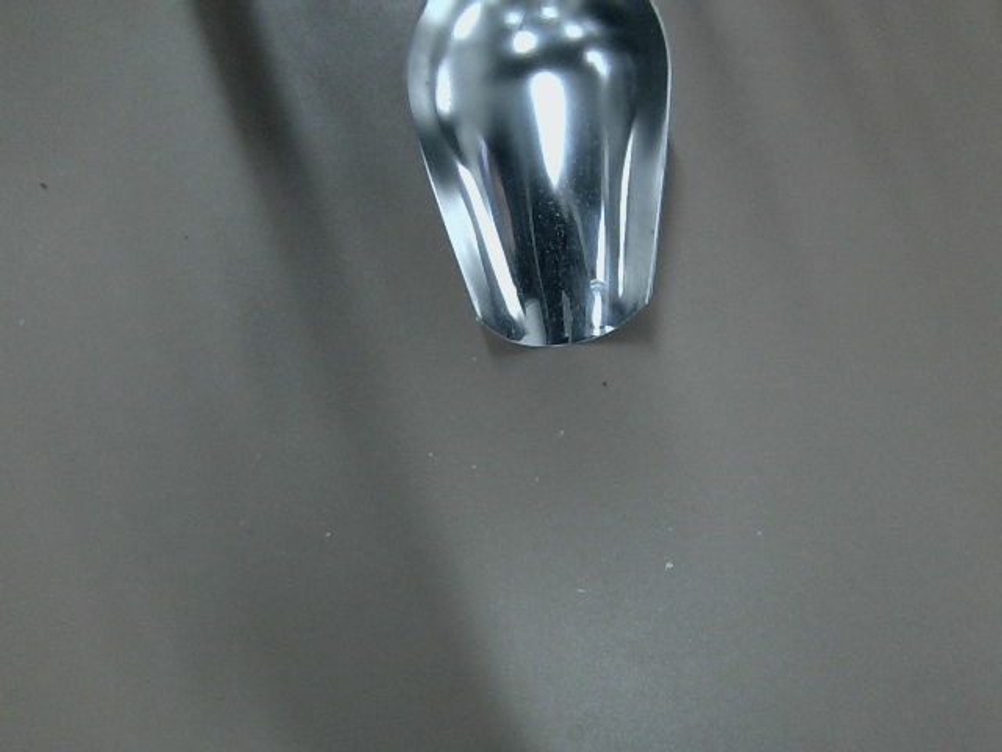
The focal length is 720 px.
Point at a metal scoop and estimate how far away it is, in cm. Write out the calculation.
Location: (540, 94)
Opposite edges: (429, 173), (664, 173)
Apparent size = 664 − 429 = 235 px
Actual size ≈ 9.0 cm
Distance from the camera = focal length × actual size / apparent size = 720 × 9.0 / 235 = 27.6 cm
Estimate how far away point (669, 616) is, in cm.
30.1
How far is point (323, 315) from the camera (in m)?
0.305
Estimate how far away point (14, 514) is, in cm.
30.6
